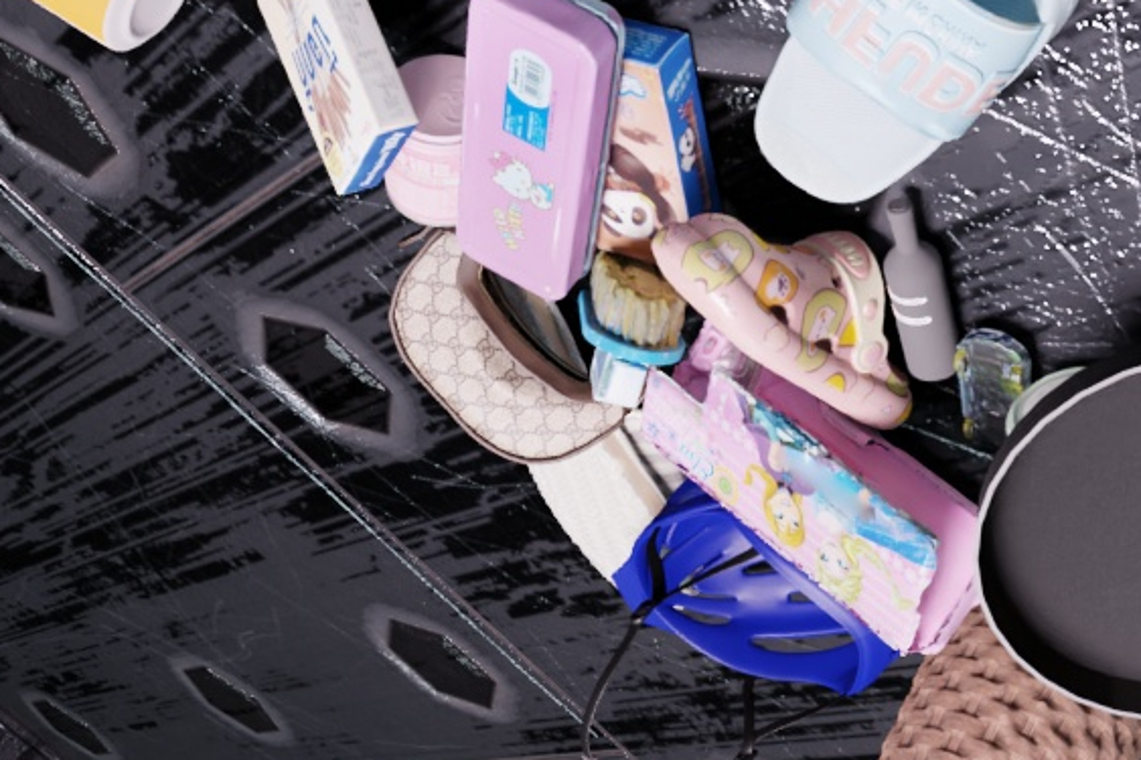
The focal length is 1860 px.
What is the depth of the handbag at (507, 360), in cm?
110.0
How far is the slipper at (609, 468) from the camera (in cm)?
120.2
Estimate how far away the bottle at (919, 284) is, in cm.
95.7
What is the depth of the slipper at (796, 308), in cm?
97.3
